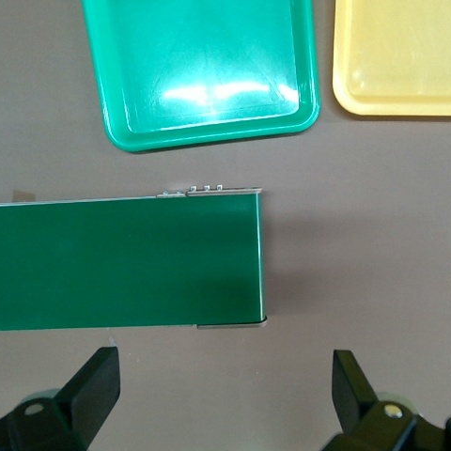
Prompt: Toward the yellow tray @ x=412, y=56: must the green tray @ x=191, y=70 shift left or right in the frame?
Response: right

Prompt: Quick check: if the gripper pushes 20 cm straight ahead, do the fingertips go beyond the yellow tray @ x=412, y=56?
Response: Nope.

Prompt: Say the robot moves its gripper 67 cm forward in the direction it's pointing. Would the fingertips end up past where they'd be level with the green tray @ x=191, y=70?
Response: Yep.

